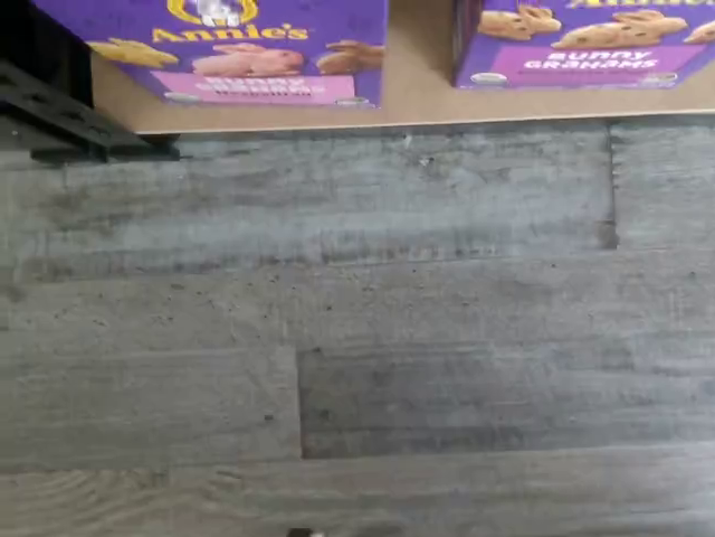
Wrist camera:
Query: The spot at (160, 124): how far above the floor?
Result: It's 2.9 in up.
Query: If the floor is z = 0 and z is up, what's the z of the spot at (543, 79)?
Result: It's 3.9 in up.
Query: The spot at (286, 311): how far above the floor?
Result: It's 0.0 in up.
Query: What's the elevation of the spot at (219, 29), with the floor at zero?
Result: It's 8.8 in up.
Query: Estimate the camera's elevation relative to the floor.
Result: It's 19.9 in up.
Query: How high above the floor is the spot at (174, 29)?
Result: Its height is 8.9 in.
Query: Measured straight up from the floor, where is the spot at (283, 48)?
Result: It's 7.9 in up.
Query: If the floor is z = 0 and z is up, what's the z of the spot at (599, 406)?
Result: It's 0.0 in up.
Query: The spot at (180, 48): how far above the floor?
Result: It's 7.9 in up.
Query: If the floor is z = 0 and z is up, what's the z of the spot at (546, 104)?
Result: Its height is 2.8 in.
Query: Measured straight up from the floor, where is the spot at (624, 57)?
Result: Its height is 5.5 in.
